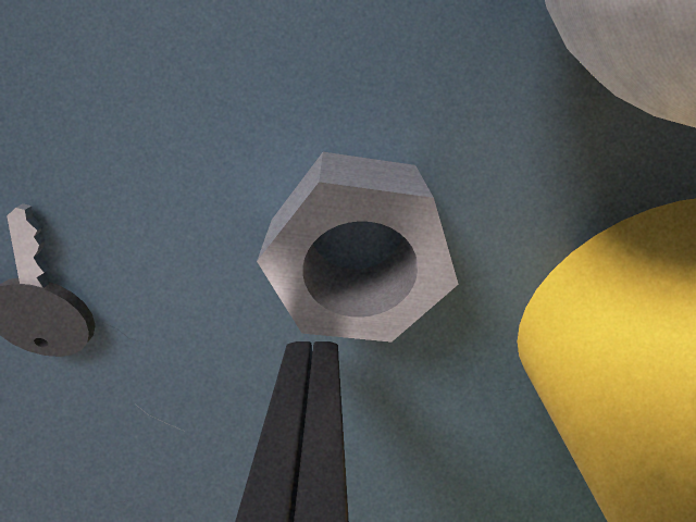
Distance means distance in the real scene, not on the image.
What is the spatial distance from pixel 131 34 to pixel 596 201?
11.3 cm

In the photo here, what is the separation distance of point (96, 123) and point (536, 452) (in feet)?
0.623

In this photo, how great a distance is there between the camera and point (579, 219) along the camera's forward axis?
0.097 m

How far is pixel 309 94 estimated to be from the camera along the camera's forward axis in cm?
8.0

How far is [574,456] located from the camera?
0.094 meters

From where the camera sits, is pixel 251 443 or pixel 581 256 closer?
pixel 581 256

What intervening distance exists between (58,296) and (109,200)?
35 millimetres

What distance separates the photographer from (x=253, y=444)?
0.485 ft

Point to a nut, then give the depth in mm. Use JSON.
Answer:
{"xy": [367, 290], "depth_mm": 95}

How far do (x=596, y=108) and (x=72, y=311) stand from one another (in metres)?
0.145

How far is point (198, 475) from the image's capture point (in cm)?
15.9

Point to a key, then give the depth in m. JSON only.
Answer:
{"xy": [39, 300], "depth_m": 0.103}

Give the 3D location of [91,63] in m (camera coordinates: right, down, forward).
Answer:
(-0.053, -0.041, 0.076)

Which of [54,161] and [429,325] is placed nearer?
[54,161]

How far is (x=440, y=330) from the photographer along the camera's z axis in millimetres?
117

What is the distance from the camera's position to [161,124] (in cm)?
8.2

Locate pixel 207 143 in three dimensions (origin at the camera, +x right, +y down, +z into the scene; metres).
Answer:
(-0.032, -0.027, 0.085)

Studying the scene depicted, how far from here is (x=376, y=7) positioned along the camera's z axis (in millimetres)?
72

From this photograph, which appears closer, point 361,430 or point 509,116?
point 509,116
